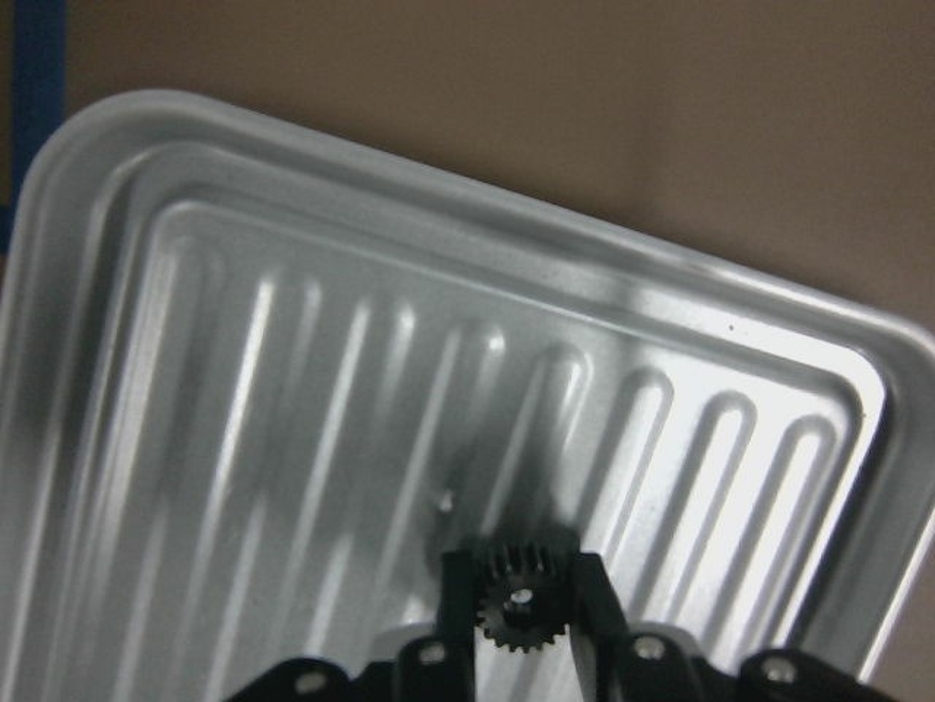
the small toothed gear grip opening = 1.8 cm.
the small toothed gear distance to camera = 14.1 cm.
